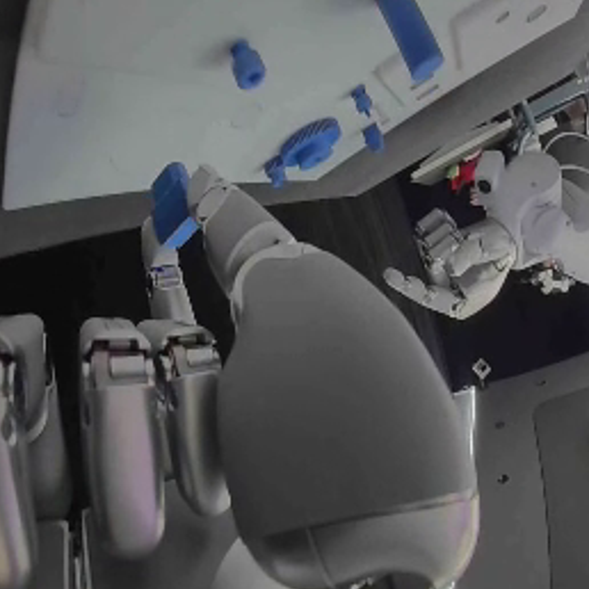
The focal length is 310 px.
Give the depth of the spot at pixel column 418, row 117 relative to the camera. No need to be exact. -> Around 39 centimetres.
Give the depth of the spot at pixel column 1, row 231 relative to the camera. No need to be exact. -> Around 15 centimetres.
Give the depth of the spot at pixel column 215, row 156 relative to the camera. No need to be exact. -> Around 22 centimetres.
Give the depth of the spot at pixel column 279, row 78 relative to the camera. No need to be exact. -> Around 15 centimetres.
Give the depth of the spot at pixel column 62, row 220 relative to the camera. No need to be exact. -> Around 19 centimetres.
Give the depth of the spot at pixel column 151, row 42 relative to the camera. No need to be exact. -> Around 8 centimetres.
